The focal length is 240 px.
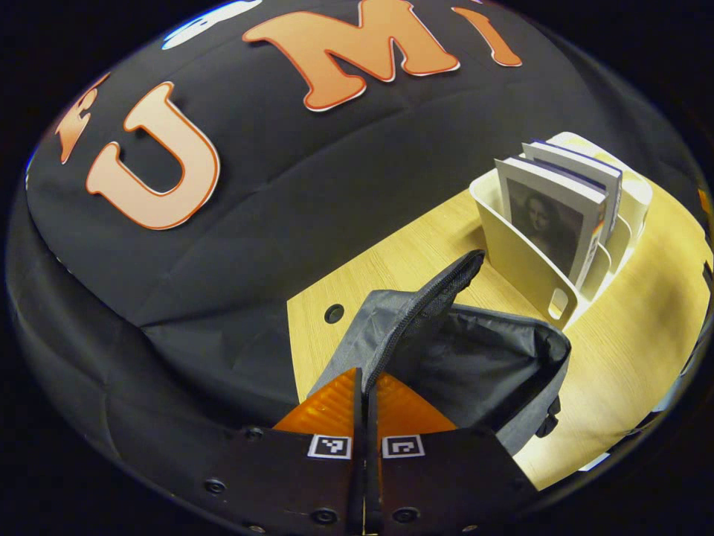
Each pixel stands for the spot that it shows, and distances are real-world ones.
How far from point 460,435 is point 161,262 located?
0.66 metres

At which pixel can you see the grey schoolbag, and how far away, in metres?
(479, 365), 0.321 metres

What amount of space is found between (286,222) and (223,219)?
0.478ft

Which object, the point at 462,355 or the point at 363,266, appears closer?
the point at 462,355

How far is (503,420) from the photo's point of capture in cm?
23.4

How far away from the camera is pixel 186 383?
0.55 m

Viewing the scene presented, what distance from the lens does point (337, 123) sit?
0.38 meters

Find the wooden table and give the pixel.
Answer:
(628, 357)

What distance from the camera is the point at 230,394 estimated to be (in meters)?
0.68

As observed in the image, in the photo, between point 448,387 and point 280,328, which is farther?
point 280,328

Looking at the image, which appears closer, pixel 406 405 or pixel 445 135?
pixel 406 405

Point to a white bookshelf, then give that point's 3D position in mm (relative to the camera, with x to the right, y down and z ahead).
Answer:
[525, 260], at (248, -14, 287)

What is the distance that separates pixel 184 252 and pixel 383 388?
0.56m

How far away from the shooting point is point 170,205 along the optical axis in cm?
36.8

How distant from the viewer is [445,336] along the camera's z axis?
381 mm

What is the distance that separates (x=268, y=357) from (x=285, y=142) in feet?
2.54

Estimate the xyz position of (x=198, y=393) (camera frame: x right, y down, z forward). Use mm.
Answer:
(-548, 481, 568)

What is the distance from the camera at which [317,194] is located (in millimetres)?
490

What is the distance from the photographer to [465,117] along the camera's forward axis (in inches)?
16.99

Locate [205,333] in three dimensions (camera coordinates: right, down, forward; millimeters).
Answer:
(-506, 245, 648)
